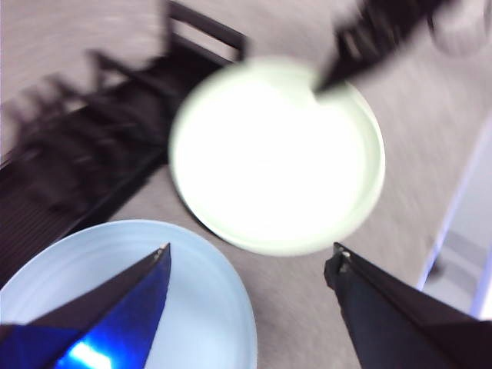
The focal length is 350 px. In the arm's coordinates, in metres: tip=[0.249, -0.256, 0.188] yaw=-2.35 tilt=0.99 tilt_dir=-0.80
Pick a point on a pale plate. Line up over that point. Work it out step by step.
Pale plate: pixel (277, 167)
Where the gripper would land: (245, 347)
Gap right in the image: about 0.033 m
Gap up in the image: about 0.174 m
Image right, in the arm's axes = (cos(yaw), sin(yaw)) = (cos(-2.35), sin(-2.35)) = (-0.703, -0.711)
Image up, in the arm's axes = (-sin(yaw), cos(yaw)) = (0.711, -0.703)
Move = gap right * image right + gap up * image up = 0.033 * (-0.703, -0.711) + 0.174 * (0.711, -0.703) = (0.101, -0.146) m
Goal = tip + move = (0.249, -0.256) + (0.101, -0.146) = (0.350, -0.402) m
Length of the move = sqrt(0.101^2 + (-0.146)^2) = 0.178 m
Lined up already (within 0.02 m)? 0.178 >= 0.02, so no
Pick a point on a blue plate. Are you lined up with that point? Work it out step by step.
Blue plate: pixel (207, 328)
Where the gripper would land: (245, 347)
Gap right in the image: about -0.030 m
Gap up in the image: about 0.016 m
Image right, in the arm's axes = (cos(yaw), sin(yaw)) = (cos(-2.35), sin(-2.35)) = (-0.703, -0.711)
Image up, in the arm's axes = (-sin(yaw), cos(yaw)) = (0.711, -0.703)
Move = gap right * image right + gap up * image up = -0.030 * (-0.703, -0.711) + 0.016 * (0.711, -0.703) = (0.032, 0.010) m
Goal = tip + move = (0.249, -0.256) + (0.032, 0.010) = (0.281, -0.246) m
Length of the move = sqrt(0.032^2 + 0.010^2) = 0.034 m
Lined up (within 0.02 m)? 0.034 >= 0.02, so no
